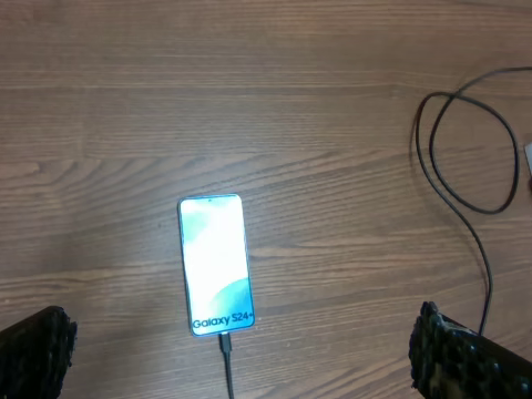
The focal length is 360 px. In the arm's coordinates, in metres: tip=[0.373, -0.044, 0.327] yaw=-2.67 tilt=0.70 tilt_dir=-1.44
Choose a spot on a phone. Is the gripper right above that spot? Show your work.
Phone: pixel (215, 253)
Going straight down, the gripper lands at: (165, 283)
Error right in the image ≈ 0.055 m
Error up in the image ≈ 0.036 m
Image right, in the arm's axes = (cos(yaw), sin(yaw)) = (cos(-2.67), sin(-2.67)) = (-0.891, -0.454)
Image up, in the arm's axes = (-sin(yaw), cos(yaw)) = (0.454, -0.891)
Move = error right × image right + error up × image up = 0.055 × (-0.891, -0.454) + 0.036 × (0.454, -0.891) = (-0.033, -0.057) m
New position = tip + move = (0.373, -0.044) + (-0.033, -0.057) = (0.340, -0.101) m
Length of the move = √((-0.033)² + (-0.057)²) = 0.066 m
Lined up (within 0.02 m)? 0.066 ≥ 0.02, so no
